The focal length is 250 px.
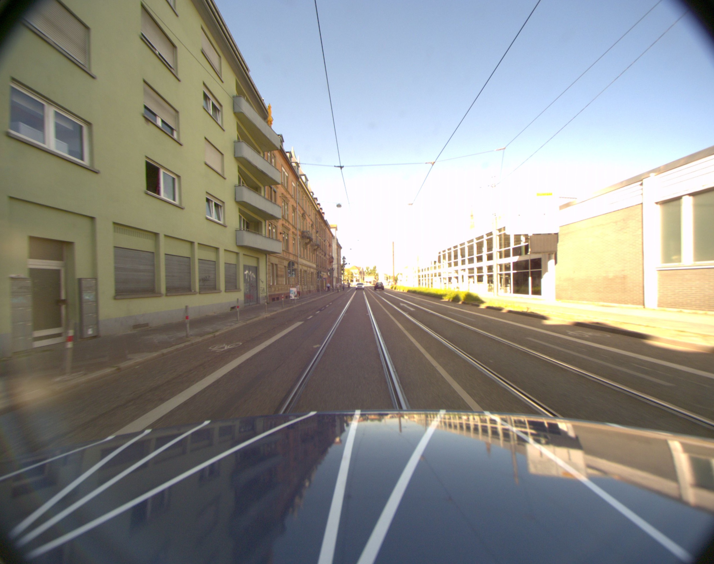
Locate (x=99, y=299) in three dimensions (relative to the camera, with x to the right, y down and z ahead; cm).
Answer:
(-760, 44, 735)

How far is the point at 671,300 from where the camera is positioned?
10016 mm

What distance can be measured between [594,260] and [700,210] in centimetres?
443

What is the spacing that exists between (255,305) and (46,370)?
1350 centimetres

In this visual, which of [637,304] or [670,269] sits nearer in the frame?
[670,269]

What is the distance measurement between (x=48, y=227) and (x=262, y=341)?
234 inches

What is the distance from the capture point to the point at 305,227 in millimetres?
35148

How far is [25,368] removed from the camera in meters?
5.24

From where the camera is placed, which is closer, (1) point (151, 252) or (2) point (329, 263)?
(1) point (151, 252)

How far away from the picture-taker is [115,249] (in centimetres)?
806

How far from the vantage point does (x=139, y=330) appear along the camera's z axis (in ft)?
28.3

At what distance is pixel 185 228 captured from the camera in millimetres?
11043

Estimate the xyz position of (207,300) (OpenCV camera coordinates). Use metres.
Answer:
(-7.50, 0.79, 12.44)

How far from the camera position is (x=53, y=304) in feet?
21.6

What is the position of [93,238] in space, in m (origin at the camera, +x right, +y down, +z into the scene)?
(-7.64, -1.33, 7.24)

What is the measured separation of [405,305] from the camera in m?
17.5

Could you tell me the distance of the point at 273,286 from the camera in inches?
855

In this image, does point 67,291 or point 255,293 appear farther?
point 255,293

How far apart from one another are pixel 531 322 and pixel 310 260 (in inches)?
1237

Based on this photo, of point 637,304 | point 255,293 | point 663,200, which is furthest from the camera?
point 255,293

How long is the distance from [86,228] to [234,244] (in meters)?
8.16

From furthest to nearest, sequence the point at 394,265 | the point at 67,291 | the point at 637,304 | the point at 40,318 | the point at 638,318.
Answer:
1. the point at 394,265
2. the point at 637,304
3. the point at 638,318
4. the point at 67,291
5. the point at 40,318

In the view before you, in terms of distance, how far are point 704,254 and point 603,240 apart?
12.8ft
